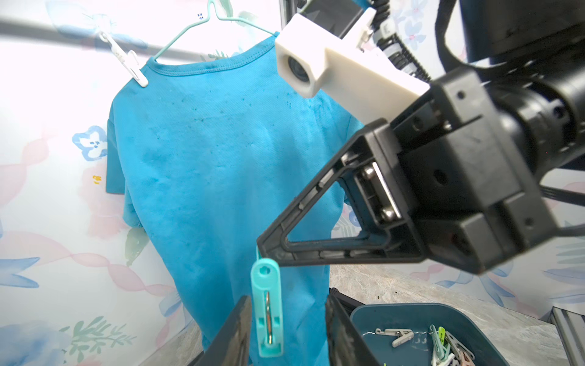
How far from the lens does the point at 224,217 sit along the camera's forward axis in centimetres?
36.2

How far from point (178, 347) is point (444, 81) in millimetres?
659

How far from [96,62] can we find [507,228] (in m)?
0.57

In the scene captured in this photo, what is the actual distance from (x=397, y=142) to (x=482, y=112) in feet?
0.10

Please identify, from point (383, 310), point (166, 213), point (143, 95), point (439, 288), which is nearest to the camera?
point (143, 95)

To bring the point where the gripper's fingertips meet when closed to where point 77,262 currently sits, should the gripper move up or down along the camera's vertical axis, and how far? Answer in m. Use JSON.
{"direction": "down", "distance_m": 0.083}

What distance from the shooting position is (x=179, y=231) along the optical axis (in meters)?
0.37

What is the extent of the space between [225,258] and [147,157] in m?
0.22

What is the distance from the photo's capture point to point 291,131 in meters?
0.29

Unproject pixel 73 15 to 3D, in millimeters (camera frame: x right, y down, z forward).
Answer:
(-370, -276, 353)

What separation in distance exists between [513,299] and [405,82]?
76.9cm

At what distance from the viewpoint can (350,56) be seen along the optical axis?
4.14 inches

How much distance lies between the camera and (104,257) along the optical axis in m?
0.41

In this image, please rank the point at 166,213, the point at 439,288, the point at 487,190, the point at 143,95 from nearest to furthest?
the point at 487,190, the point at 143,95, the point at 166,213, the point at 439,288

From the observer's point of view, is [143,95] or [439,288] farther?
[439,288]

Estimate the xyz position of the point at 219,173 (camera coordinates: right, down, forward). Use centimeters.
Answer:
(-11.3, -2.0, 33.6)

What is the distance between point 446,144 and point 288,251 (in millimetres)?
81

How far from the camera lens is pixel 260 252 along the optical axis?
0.11 meters

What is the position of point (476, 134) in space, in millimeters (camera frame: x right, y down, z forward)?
(65, -17, 70)

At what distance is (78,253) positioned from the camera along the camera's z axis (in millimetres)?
385

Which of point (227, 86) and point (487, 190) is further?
point (227, 86)

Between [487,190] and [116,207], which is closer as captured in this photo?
[487,190]

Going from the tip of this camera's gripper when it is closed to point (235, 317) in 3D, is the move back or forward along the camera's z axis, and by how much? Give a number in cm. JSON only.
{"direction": "back", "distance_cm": 1.8}

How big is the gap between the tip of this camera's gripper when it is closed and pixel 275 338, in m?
0.02

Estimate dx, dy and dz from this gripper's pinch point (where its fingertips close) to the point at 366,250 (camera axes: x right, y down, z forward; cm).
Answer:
(3.9, -2.0, 0.8)

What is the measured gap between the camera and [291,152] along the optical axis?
0.30m

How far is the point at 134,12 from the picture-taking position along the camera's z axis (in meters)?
0.42
